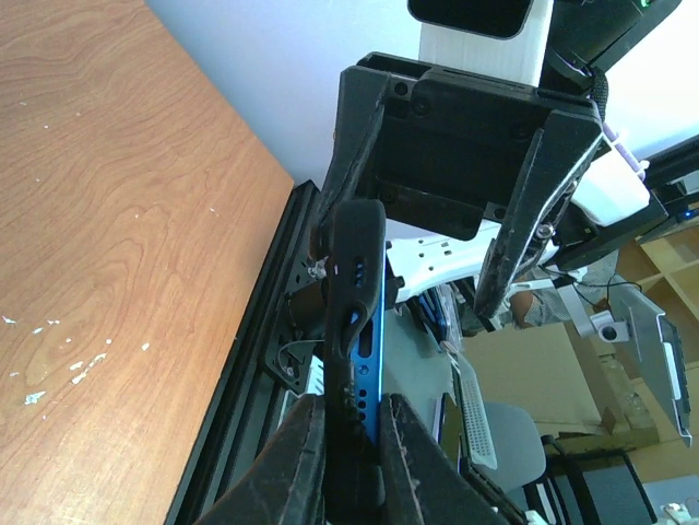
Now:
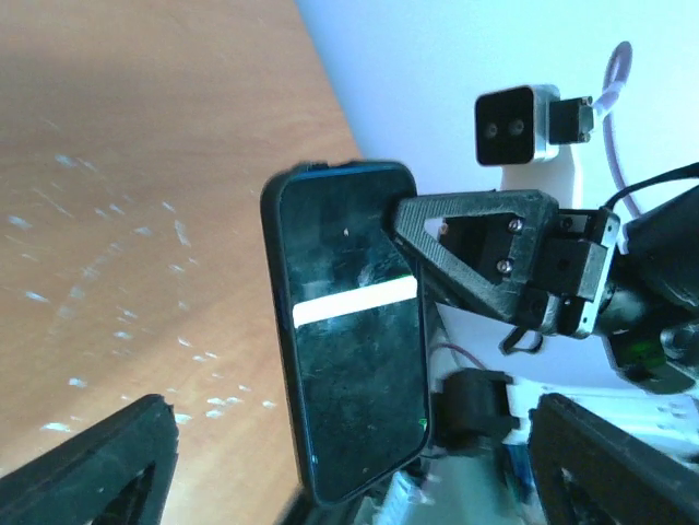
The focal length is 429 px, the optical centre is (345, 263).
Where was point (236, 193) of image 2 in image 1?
[21, 132]
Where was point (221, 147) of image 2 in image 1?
out of view
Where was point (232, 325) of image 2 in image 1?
[71, 283]
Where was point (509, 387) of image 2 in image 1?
[387, 252]
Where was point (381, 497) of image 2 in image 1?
[302, 385]
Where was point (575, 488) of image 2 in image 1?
on the gripper
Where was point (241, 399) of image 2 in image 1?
[111, 352]
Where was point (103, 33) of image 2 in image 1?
out of view
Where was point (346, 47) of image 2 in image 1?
out of view
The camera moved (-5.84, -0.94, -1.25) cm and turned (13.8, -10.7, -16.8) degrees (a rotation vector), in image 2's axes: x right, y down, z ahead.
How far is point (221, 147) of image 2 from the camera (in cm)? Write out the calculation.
Match in image 1: out of view, so can't triangulate
Depth ≈ 42.3 cm
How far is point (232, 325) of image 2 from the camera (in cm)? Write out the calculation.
Match in image 1: (71, 283)
Lens distortion: small
With the camera's turn undone = (71, 283) rotated by (-13.8, 10.7, 16.8) degrees = (159, 317)
Shift in x = 159 - 232 = -73 px
Pixels from centre = 159 - 345 = -186 px
Depth = (focal length * move right - pixels from centre * move ahead) / shift = (429 * (-5.84) - (-186) * (-1.25)) / (-73) = (-2505.36 - 232.5) / (-73) = -2737.86 / (-73) = 37.5 cm
